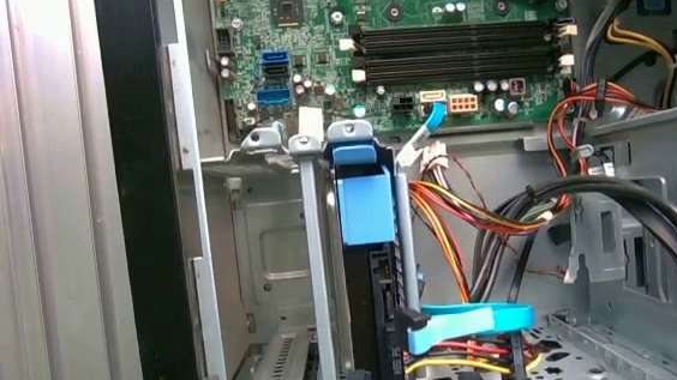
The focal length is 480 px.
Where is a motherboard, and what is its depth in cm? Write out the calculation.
Location: (355, 19)
Edges: (215, 31), (568, 14)
Size in pixels = √((568 − 215)² + (31 − 14)²) = 353 px
Actual size ≈ 24.7 cm
Depth = focal length × actual size / size in pixels = 480 × 24.7 / 353 = 33.6 cm
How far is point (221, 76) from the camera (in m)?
0.316
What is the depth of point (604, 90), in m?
0.304
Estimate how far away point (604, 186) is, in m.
0.269
